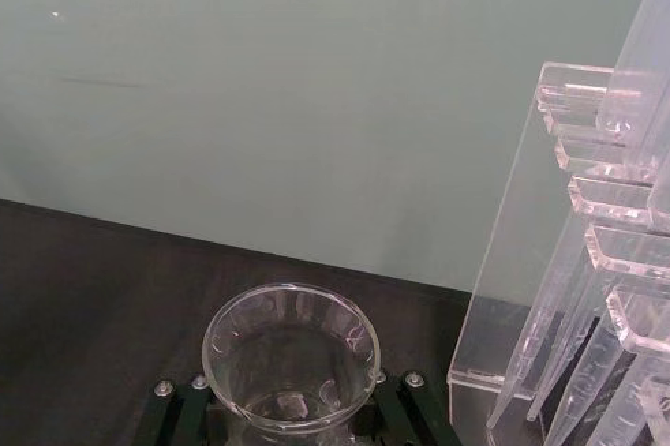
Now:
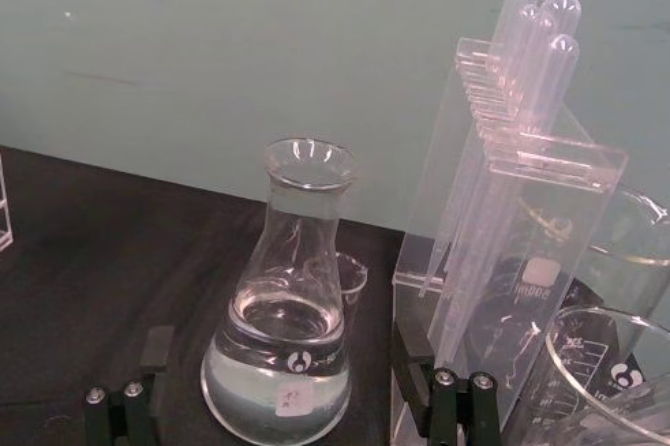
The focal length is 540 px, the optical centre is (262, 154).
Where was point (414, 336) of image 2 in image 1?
on the gripper
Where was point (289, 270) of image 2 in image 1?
out of view
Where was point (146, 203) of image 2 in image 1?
[129, 270]
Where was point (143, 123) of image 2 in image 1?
[153, 131]
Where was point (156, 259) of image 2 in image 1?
[132, 361]
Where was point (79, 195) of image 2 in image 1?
[48, 262]
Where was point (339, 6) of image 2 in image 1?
out of view
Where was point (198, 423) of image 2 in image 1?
out of view
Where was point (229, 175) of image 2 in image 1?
[254, 184]
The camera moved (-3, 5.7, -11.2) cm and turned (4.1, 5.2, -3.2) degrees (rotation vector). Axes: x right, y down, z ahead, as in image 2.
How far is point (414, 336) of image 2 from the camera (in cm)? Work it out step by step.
Match in image 1: it moves with the camera, so can't triangulate
Depth: about 15.0 cm
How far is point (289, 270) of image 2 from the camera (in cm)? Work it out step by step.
Match in image 1: out of view, so can't triangulate
Depth: about 25.7 cm
